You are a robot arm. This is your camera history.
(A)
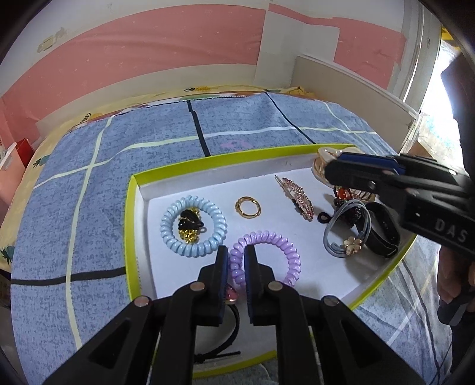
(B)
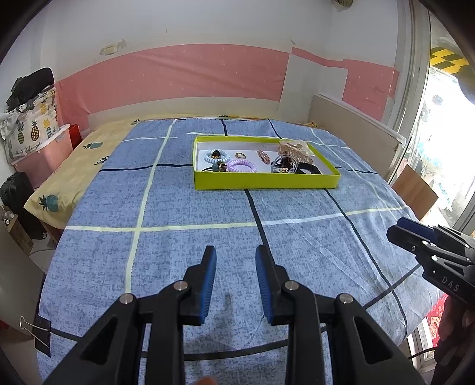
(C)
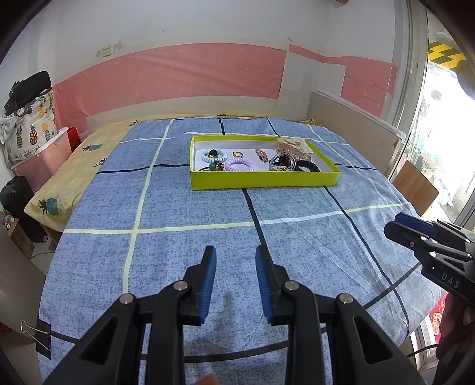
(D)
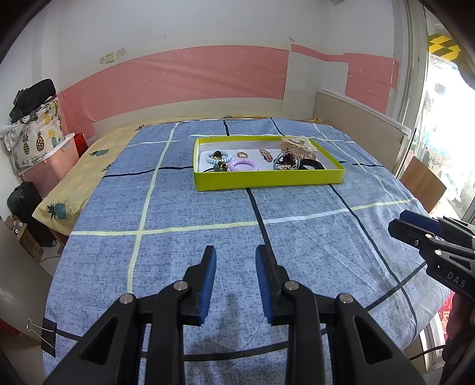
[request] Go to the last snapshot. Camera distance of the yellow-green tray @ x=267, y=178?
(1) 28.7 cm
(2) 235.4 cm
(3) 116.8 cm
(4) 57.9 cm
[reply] (1)
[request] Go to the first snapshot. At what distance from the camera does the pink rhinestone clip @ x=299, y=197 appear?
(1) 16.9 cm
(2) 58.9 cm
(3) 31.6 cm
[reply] (1)
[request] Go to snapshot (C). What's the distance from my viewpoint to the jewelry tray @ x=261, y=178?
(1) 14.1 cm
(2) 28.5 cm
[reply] (2)
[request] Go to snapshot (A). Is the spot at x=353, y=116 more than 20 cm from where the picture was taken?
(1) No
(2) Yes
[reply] (2)
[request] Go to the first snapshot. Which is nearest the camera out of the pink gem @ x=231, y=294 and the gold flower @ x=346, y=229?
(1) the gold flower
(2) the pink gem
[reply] (2)
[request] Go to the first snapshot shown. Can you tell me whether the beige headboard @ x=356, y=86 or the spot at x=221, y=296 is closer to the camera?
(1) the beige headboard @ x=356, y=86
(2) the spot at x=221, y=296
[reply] (2)
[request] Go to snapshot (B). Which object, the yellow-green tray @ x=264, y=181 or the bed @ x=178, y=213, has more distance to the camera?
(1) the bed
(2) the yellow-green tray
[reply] (2)
